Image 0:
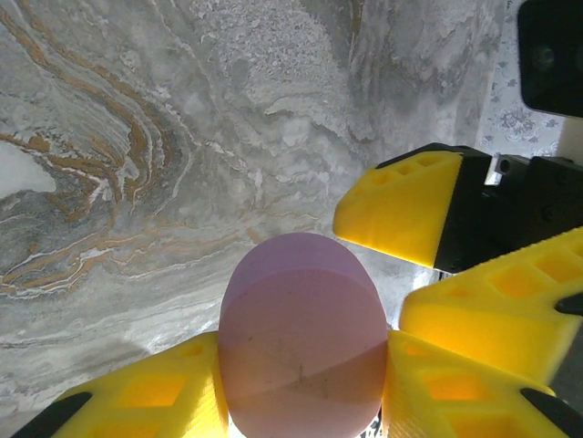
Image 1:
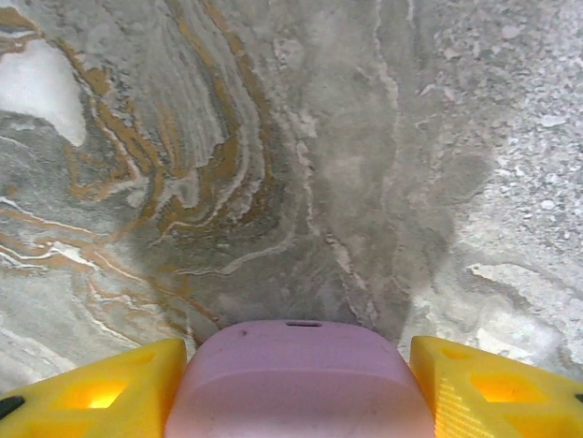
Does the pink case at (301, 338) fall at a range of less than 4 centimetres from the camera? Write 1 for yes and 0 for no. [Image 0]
0
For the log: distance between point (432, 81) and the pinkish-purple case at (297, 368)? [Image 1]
Approximately 6.8 centimetres.
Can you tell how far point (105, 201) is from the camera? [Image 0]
Around 12.7 centimetres.
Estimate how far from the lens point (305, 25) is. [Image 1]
It's about 7.7 centimetres away.
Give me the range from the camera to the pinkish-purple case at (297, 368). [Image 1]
Looks like 7.2 centimetres.
